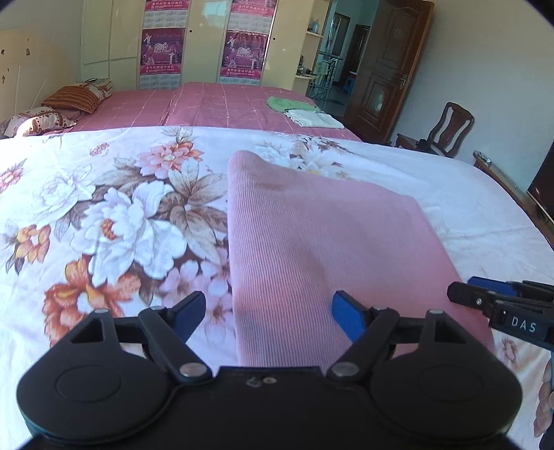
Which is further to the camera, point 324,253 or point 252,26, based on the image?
point 252,26

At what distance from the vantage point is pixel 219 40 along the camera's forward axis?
1.78 meters

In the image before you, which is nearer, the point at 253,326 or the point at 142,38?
the point at 253,326

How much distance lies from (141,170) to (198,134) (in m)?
0.13

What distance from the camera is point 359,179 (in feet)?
1.26

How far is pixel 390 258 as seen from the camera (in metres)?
0.21

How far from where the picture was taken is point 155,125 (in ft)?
3.49

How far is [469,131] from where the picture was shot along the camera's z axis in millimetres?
1693

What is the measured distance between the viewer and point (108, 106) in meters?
1.25

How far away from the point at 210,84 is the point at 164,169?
165.6 centimetres

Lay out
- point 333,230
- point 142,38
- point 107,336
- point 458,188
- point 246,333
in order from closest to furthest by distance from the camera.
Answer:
1. point 107,336
2. point 246,333
3. point 333,230
4. point 458,188
5. point 142,38

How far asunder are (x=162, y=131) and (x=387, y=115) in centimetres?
294.2

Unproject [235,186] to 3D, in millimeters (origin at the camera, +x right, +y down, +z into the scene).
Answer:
(-34, -46, 241)

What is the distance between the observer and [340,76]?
14.482 ft

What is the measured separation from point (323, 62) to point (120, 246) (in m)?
4.47

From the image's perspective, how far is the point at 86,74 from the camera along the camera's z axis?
1556 millimetres

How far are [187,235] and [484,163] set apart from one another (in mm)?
2055

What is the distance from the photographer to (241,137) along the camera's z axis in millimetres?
403

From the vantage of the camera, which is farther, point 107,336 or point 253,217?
point 253,217

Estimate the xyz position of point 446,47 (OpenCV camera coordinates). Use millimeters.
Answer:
(1792, -1910, 1634)

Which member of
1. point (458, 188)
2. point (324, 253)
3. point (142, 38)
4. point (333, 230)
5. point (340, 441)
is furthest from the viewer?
point (142, 38)

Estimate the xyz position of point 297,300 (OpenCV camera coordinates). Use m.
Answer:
(0.016, 0.041, 0.156)

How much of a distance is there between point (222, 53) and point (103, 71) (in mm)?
1131
